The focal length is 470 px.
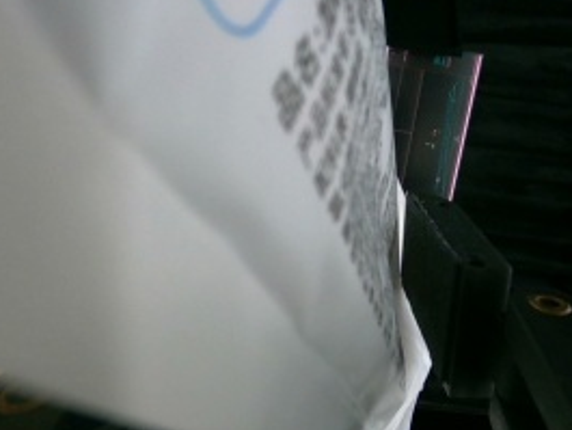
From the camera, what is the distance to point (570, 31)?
156.6cm

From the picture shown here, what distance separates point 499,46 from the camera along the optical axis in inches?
62.83

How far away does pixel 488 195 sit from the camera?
171.1 centimetres

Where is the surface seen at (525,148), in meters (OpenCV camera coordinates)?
(0.873, -0.244, 1.659)

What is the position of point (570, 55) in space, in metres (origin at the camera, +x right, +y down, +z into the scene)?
(1.005, -0.563, 1.583)

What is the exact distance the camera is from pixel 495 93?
163.0 centimetres

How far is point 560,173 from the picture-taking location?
1669mm

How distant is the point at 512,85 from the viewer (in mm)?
1618

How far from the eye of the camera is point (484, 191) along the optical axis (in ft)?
5.606

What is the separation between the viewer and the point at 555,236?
172.1 centimetres

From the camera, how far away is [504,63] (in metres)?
1.606
